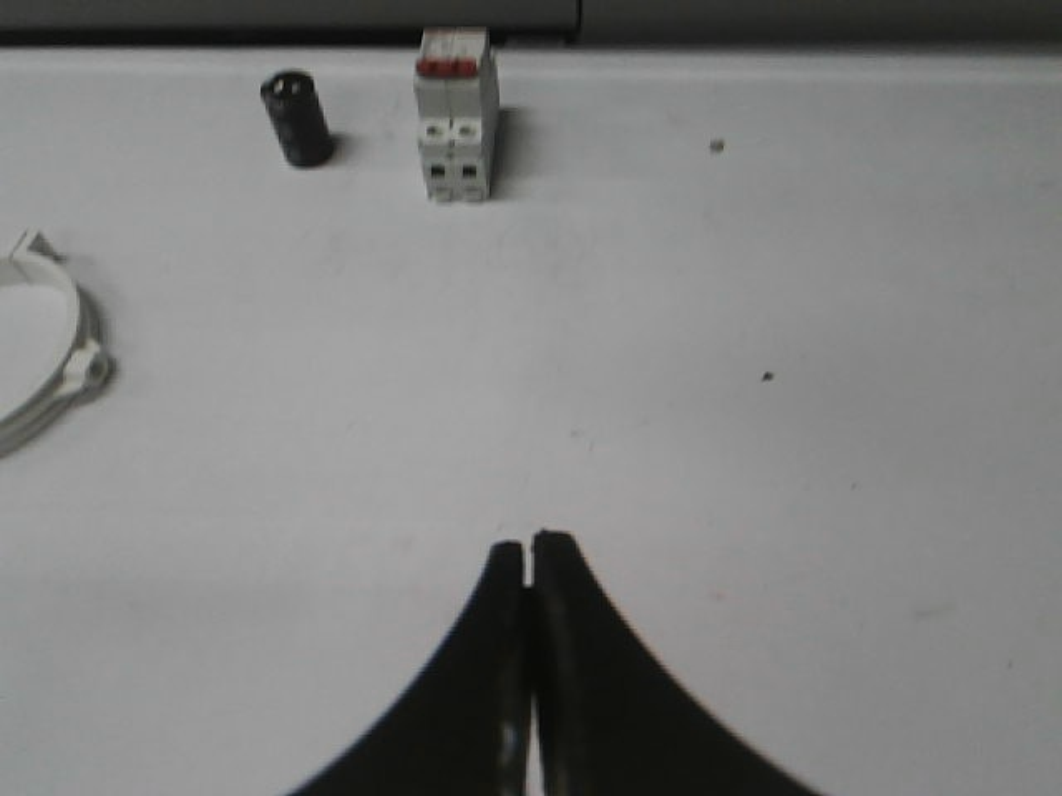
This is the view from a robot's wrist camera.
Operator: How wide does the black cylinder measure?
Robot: approx. 0.03 m
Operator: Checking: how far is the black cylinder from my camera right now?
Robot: approx. 0.46 m
